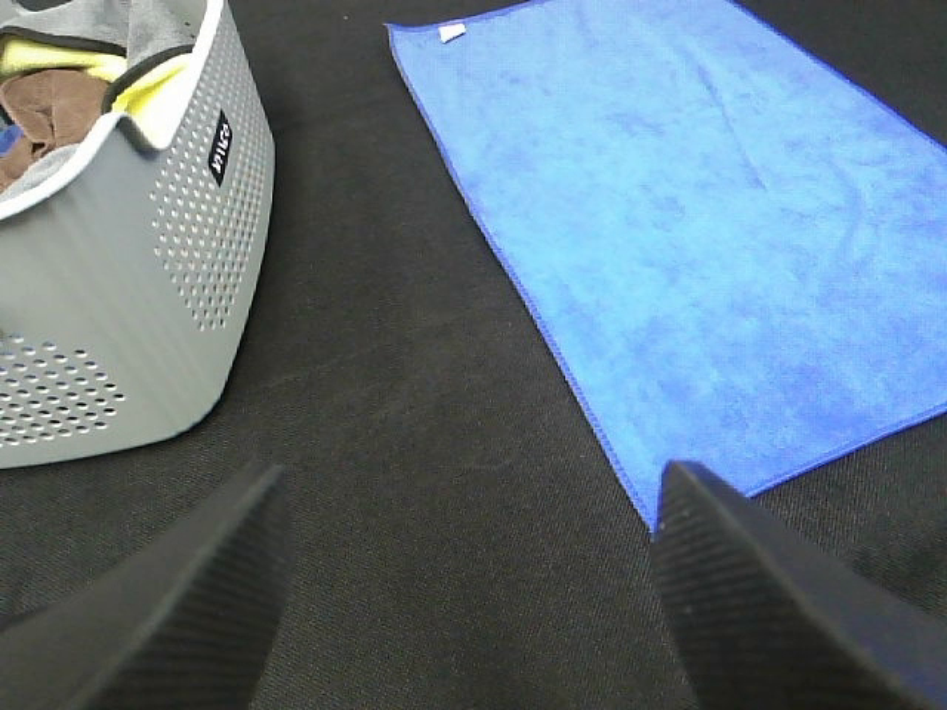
The along-axis distance from the fingertips to the basket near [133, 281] works out to 10.0 inches.
Aligning the TCP with the towel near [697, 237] requires a shift to the right.
Relative to the jaws, the side-to-side position of the basket is 6.5 inches left.
Along the camera's viewing axis, the towel is 20.2 inches out.
